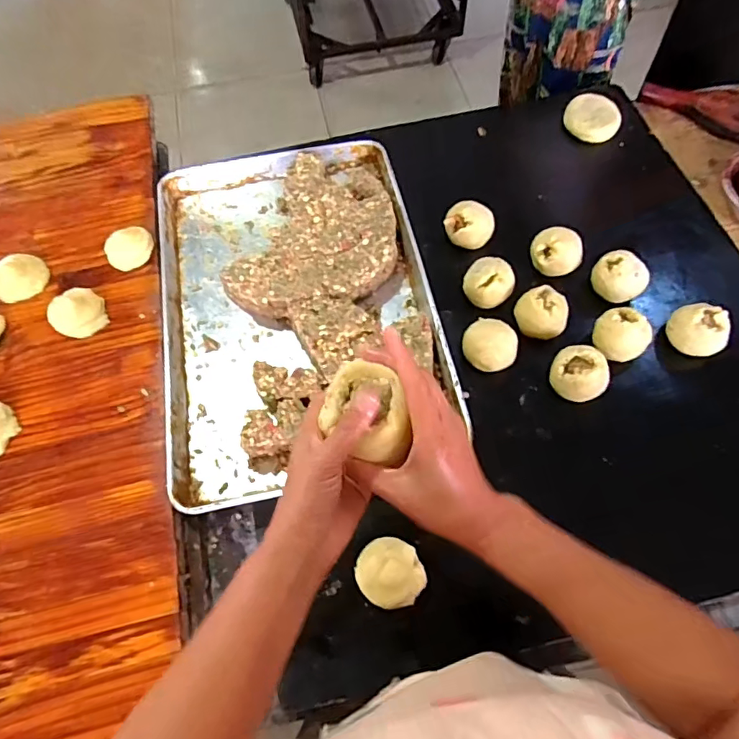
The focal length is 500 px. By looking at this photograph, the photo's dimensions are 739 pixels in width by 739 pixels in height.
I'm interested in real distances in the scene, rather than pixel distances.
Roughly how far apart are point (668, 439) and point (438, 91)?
1765 millimetres

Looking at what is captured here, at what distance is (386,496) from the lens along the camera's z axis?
37.0 cm

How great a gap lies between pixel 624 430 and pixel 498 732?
0.53 meters

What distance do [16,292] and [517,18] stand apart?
121.5 centimetres

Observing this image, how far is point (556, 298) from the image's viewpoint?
73.7 cm

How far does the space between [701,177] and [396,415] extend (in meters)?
0.90

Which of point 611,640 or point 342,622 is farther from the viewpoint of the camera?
point 342,622

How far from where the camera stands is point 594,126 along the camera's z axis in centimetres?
93.1

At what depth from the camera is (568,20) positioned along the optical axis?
3.327ft

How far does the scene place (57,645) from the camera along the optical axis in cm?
58.3

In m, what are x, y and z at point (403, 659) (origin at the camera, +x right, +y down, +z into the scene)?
(0.042, 0.354, 0.610)

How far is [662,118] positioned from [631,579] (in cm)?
98.8

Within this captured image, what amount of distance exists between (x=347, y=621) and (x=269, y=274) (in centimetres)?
49.9

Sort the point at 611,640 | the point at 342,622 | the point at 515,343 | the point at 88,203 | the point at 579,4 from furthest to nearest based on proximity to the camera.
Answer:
the point at 579,4 → the point at 88,203 → the point at 515,343 → the point at 342,622 → the point at 611,640

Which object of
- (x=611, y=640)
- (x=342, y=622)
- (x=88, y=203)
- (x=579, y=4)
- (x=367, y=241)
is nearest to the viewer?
(x=611, y=640)

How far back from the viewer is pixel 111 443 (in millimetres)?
694

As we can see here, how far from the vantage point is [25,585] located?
61.9 centimetres

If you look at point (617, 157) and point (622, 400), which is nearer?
point (622, 400)

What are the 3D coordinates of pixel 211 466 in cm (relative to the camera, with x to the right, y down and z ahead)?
(-22.2, 13.6, 70.3)

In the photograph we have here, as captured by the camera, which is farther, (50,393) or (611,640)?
(50,393)

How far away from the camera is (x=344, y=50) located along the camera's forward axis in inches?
80.75

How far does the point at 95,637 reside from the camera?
23.07 inches

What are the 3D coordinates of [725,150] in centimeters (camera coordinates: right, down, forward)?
(65.8, -40.4, 92.3)
